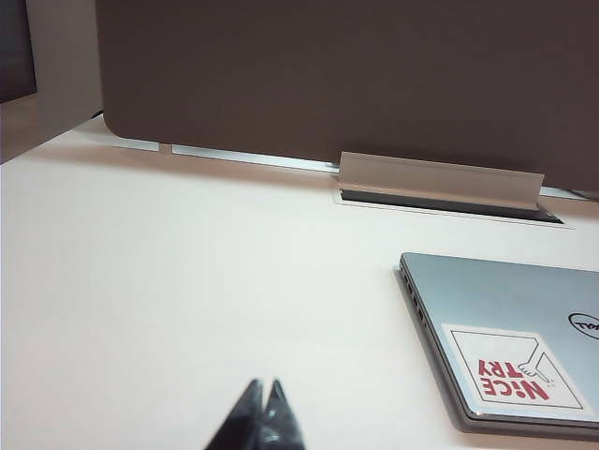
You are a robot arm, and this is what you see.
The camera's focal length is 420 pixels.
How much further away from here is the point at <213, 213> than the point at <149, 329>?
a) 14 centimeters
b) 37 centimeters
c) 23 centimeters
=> c
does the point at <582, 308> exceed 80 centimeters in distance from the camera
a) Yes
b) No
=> b
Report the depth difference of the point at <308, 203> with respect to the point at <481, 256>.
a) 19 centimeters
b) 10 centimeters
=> b
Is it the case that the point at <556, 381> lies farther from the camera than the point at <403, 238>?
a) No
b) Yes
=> a
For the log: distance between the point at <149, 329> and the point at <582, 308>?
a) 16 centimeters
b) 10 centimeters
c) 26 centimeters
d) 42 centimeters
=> d
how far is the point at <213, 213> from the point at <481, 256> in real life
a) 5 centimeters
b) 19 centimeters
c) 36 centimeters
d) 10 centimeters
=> c
